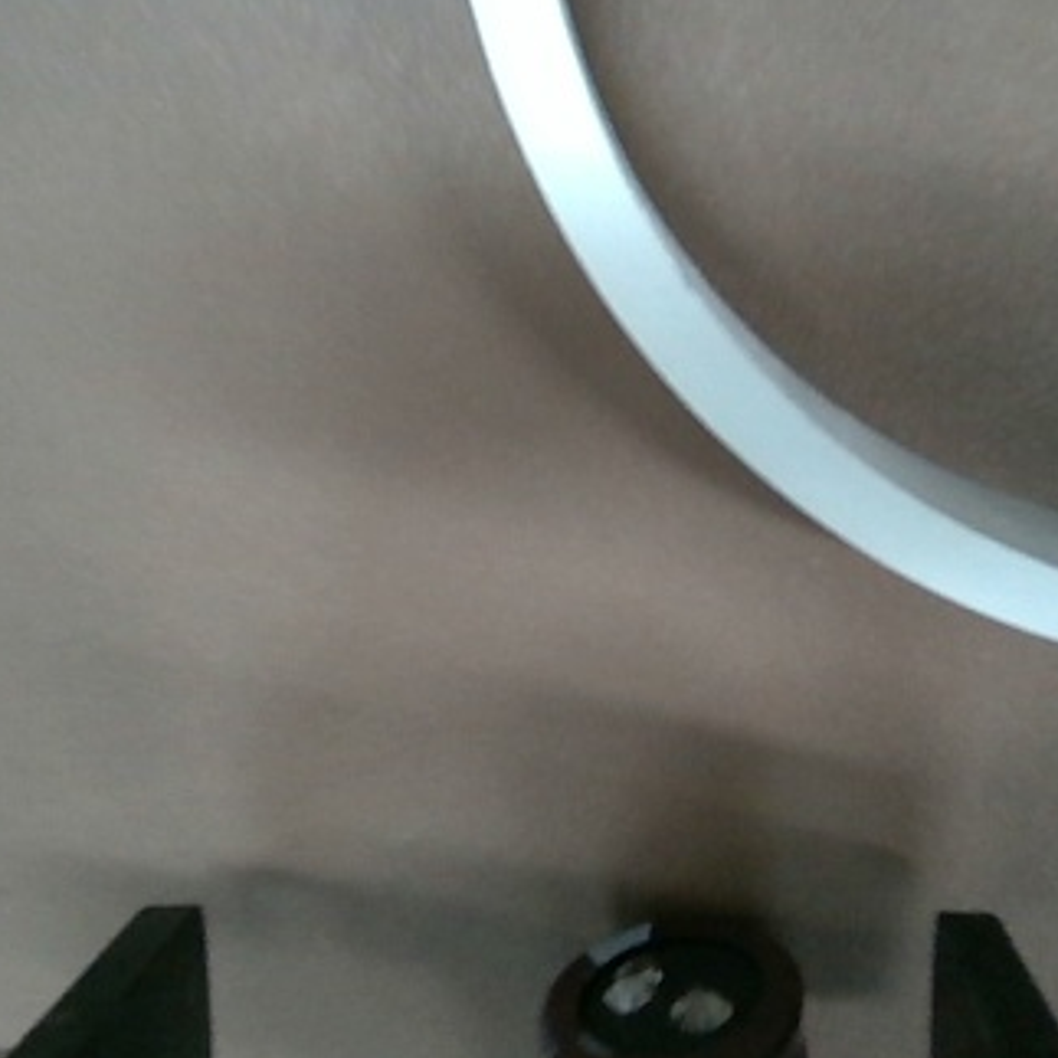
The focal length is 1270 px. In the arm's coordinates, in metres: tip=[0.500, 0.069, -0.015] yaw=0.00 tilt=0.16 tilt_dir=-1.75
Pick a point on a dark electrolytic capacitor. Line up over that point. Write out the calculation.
Dark electrolytic capacitor: at (673, 1023)
Where the gripper would land: (569, 985)
Error right in the picture ≈ 0.014 m
Error up in the picture ≈ 0.011 m (measured parallel to the ground, though from here the point appears below the landing spot)
Picture right, in the arm's axes = (cos(yaw), sin(yaw)) = (cos(0.00), sin(0.00)) = (1.000, 0.000)
Picture up, in the arm's axes = (-sin(yaw), cos(yaw)) = (0.000, 1.000)
Move = error right · picture right + error up · picture up = 0.014 · (1.000, 0.000) + 0.011 · (0.000, 1.000) = (0.014, 0.011) m
Target = tip + move = (0.500, 0.069) + (0.014, 0.011) = (0.514, 0.080) m
Distance to move = √(0.014² + 0.011²) = 0.018 m
Lined up to begin with (within 0.02 m)? 0.018 < 0.02, so yes
